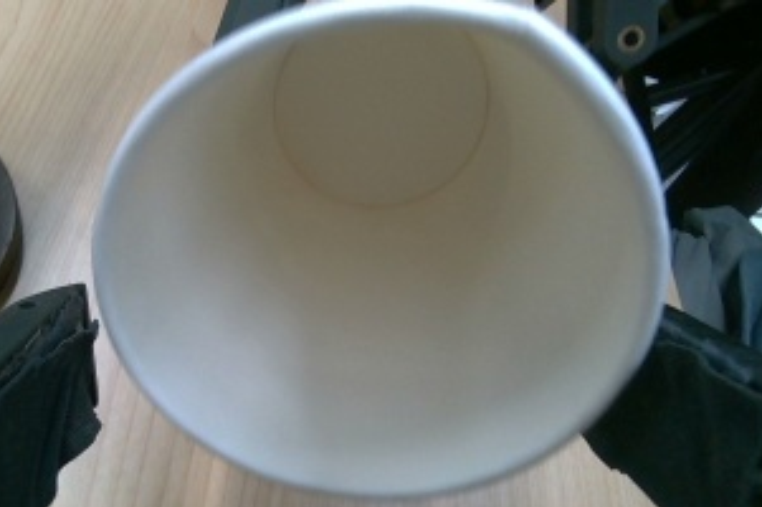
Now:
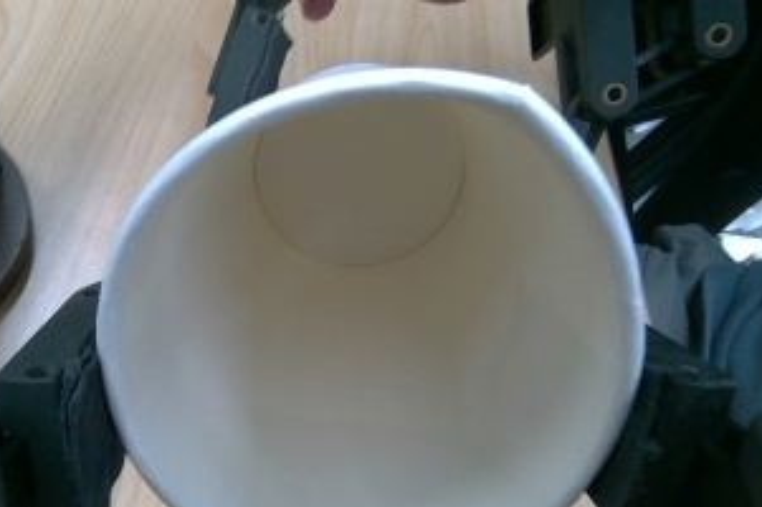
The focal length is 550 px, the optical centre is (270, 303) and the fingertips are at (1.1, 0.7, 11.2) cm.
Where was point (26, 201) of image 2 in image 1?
[14, 200]
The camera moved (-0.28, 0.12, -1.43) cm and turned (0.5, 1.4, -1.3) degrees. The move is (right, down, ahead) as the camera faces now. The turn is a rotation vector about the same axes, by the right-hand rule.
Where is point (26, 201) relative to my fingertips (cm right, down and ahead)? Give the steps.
In image 1: (14, 200)
Lens distortion: small
With the camera's turn undone = (14, 200) rotated by (-0.5, -1.4, 1.3) degrees = (0, 198)
Parallax in x = 0 − 26 = -26 px
Pixels from centre = 0 − 270 = -270 px
Depth = (focal length × move right − pixels from centre × move ahead) ÷ parallax = (550 × (-0.28) − (-270) × (-1.43)) ÷ (-26) = (-154 − 386.1) ÷ (-26) = -540.1 ÷ (-26) = 20.8 cm
Right of the camera = (x − centre x) × depth ÷ focal length = (26 − 270) × 20.8 ÷ 550 = -9.2 cm
Down from the camera = (y − centre y) × depth ÷ focal length = (201 − 303) × 20.8 ÷ 550 = -3.9 cm
Offset = (right, down, depth) − fingertips = (-9.2, -3.9, 20.8) − (1.1, 0.7, 11.2) = (-10.3, -4.6, 9.6) cm
Would the fingertips close on that exact spot? no
